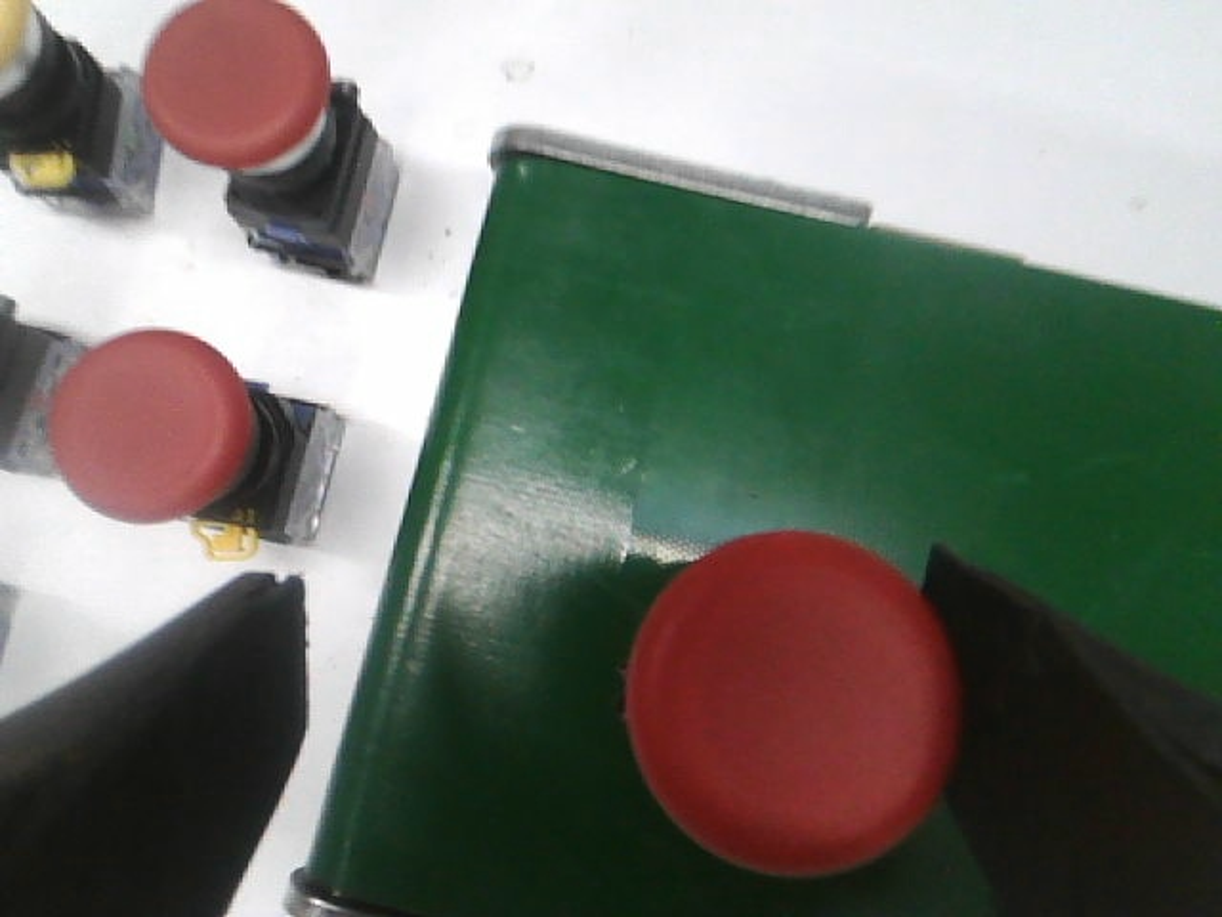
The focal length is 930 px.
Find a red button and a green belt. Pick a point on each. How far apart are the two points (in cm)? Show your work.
Red button: at (795, 700), depth ≈ 10.0 cm
Green belt: at (764, 381), depth ≈ 18.9 cm
Gap in the image plane ≈ 3.9 cm
Depth gap = 18.9 - 10.0 = 8.9 cm
Straight-line distance = √(gap in the image plane² + depth gap²) = √(3.9² + 8.9²) = 9.7 cm
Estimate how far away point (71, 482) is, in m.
0.182
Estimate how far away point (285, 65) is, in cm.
19.2
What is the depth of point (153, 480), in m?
0.181
